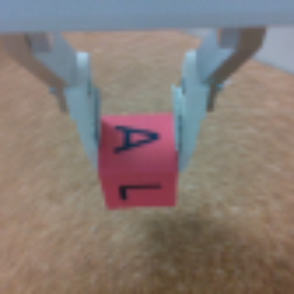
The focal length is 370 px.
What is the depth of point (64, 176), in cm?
27.2
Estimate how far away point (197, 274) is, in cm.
21.0
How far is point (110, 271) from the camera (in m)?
0.218
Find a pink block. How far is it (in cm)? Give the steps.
Pixel: (141, 162)
Opposite edges: (98, 163), (175, 158)
Apparent span = √((175 - 98)² + (163 - 158)²) = 77 px
Real span ≈ 3.6 cm
Depth = focal length · real span / apparent span = 370 · 3.6 / 77 = 17.3 cm
